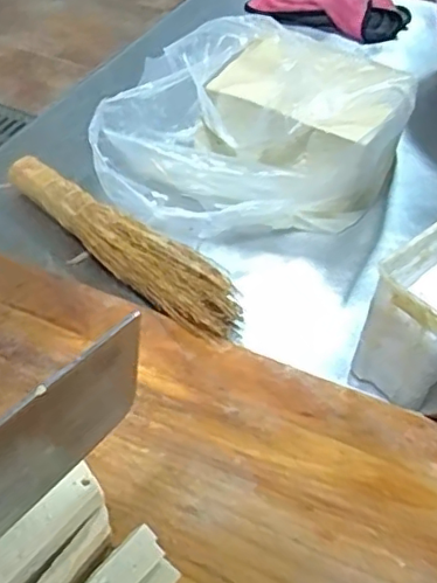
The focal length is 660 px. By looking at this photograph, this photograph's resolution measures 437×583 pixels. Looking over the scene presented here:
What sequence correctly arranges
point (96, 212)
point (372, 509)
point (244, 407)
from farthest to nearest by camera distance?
point (96, 212)
point (244, 407)
point (372, 509)

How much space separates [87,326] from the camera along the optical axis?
482mm

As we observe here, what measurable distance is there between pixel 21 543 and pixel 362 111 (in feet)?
1.526

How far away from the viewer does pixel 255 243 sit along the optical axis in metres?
0.600

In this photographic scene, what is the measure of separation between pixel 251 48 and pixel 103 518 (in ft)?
1.571

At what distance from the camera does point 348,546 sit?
389mm

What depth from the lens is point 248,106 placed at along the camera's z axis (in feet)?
2.015

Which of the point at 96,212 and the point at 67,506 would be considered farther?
the point at 96,212

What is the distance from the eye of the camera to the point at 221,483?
40.8 centimetres

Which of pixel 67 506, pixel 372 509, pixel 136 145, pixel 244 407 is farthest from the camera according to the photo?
pixel 136 145

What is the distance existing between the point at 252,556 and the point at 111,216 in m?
0.285

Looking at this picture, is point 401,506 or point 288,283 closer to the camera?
point 401,506

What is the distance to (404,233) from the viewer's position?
0.639 meters

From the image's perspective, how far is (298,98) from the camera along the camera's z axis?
60.6cm

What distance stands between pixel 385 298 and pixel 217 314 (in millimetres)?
123

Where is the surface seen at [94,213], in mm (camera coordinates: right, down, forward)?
(-104, -66, 549)

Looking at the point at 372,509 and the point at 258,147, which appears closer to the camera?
the point at 372,509

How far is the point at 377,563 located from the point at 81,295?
0.274 metres

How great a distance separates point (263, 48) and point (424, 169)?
0.726ft

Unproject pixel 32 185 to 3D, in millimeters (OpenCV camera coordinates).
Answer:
(-166, -96, 586)

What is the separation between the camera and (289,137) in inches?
23.90

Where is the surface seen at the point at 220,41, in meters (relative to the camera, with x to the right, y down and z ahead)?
(0.002, -0.233, 0.604)

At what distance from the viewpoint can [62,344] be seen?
470 millimetres
